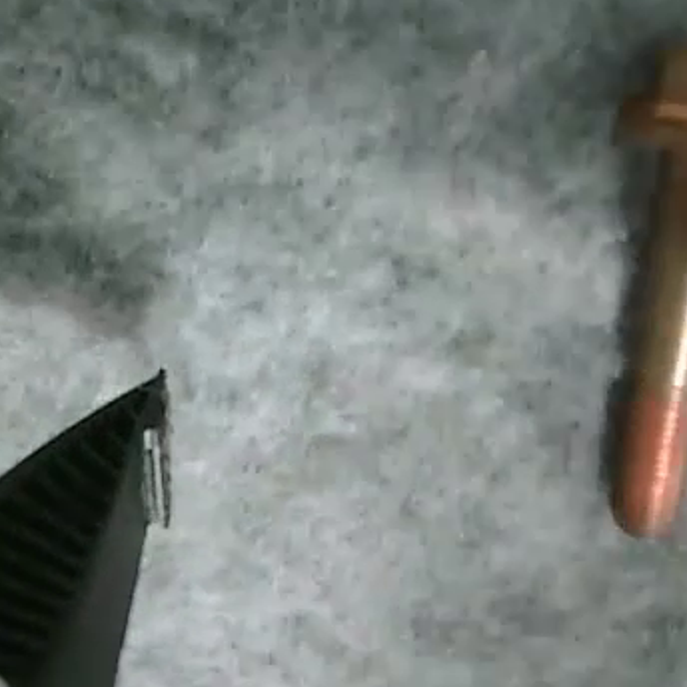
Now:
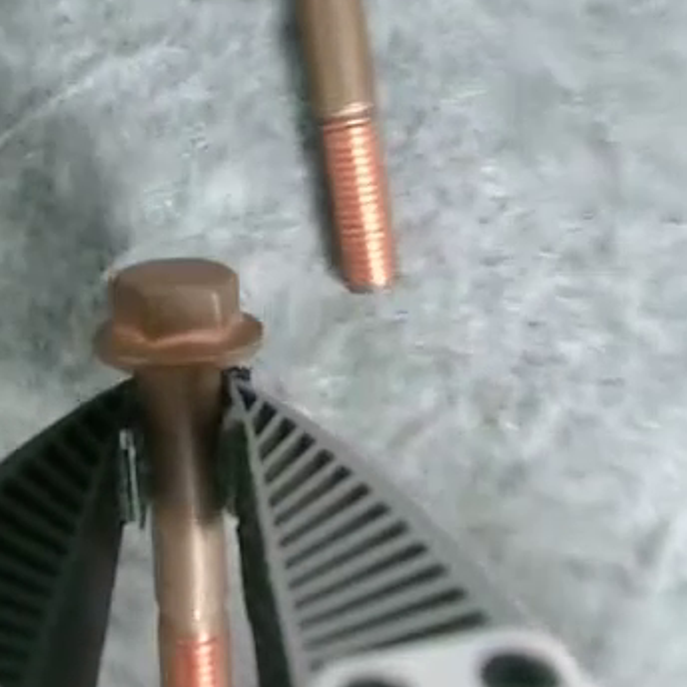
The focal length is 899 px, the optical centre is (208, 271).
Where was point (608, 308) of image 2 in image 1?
out of view
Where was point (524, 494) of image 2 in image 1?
out of view
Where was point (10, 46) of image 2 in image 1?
out of view
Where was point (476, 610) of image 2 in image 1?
on the gripper
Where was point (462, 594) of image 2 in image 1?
on the gripper
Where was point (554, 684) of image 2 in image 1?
on the gripper
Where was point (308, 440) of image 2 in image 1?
on the gripper
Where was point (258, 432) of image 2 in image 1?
on the gripper
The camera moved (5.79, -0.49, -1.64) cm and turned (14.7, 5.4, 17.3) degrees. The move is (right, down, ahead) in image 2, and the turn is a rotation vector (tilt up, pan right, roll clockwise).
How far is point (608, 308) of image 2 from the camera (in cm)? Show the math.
Match in image 1: out of view, so can't triangulate
Estimated depth: about 15.7 cm
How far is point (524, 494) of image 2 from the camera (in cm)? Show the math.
Match in image 1: out of view, so can't triangulate
Estimated depth: about 15.8 cm
